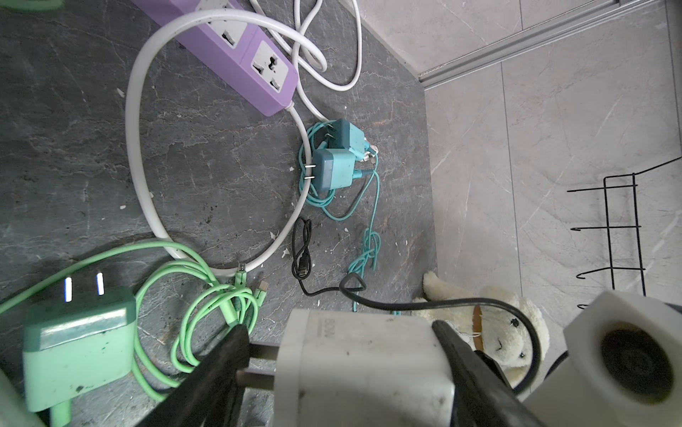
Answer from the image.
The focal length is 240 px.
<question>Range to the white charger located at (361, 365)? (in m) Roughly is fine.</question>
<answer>Maybe 0.07m.</answer>
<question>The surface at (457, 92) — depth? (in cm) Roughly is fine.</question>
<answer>Estimated at 66cm.</answer>
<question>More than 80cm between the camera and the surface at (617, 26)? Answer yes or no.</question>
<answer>No</answer>
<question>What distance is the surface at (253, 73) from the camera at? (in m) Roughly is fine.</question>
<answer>The surface at (253, 73) sits about 0.22m away.</answer>
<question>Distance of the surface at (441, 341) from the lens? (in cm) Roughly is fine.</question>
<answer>Looks like 8cm.</answer>
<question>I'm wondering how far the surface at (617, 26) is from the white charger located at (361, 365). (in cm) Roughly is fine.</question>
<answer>Roughly 77cm.</answer>
